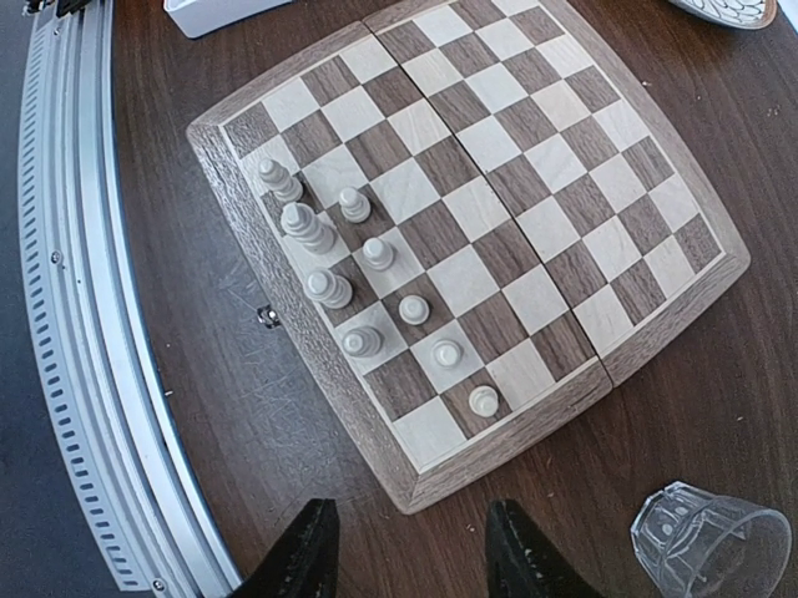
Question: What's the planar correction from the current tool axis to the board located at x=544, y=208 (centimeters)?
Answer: right 8 / up 4

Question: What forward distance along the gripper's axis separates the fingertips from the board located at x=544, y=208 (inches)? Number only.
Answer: 7

